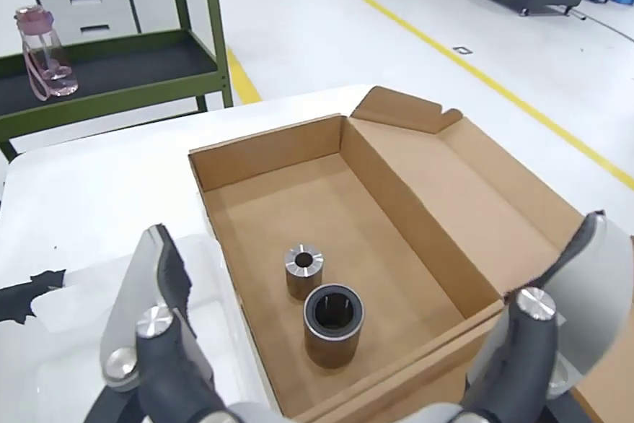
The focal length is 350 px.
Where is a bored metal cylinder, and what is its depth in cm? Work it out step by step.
Location: (335, 312)
Edges: (304, 326), (361, 326)
Span in the image = 361 - 304 = 57 px
Real span ≈ 4.6 cm
Distance from the camera = focal length * real span / span in the image = 350 * 4.6 / 57 = 28.2 cm
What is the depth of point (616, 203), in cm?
146.5
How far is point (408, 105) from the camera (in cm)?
52.9
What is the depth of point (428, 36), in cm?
246.6
